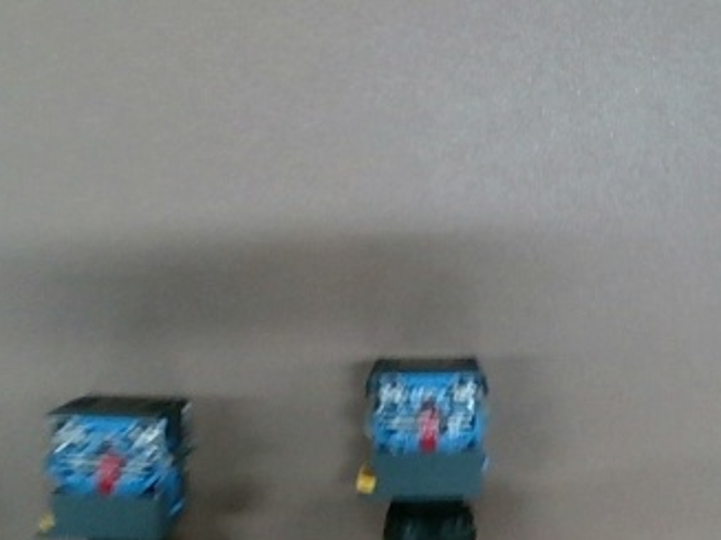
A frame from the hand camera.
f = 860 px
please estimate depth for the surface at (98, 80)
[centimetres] The surface at (98, 80) has a depth from the camera of 27.9 cm.
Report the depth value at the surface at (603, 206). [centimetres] The surface at (603, 206) sits 26.7 cm from the camera.
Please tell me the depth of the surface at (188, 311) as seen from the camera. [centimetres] Relative to the camera, the surface at (188, 311) sits at a depth of 28.4 cm.
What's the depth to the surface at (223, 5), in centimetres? The picture puts the surface at (223, 5) at a depth of 27.3 cm.
